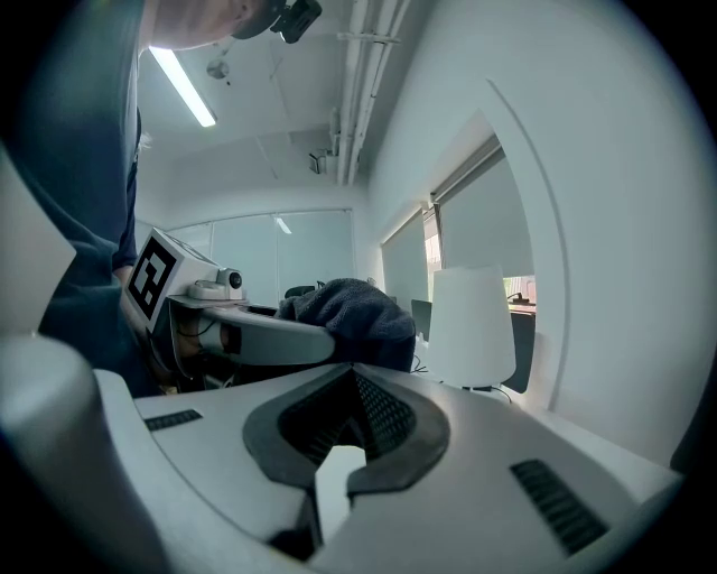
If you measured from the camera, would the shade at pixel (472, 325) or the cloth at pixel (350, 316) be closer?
The cloth.
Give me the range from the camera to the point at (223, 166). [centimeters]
219.3 centimeters.
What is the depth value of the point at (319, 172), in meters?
2.439 meters.
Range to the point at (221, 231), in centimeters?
222.4 centimeters.
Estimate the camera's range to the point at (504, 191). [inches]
23.2 inches.
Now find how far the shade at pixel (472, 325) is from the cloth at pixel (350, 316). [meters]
0.197 meters.
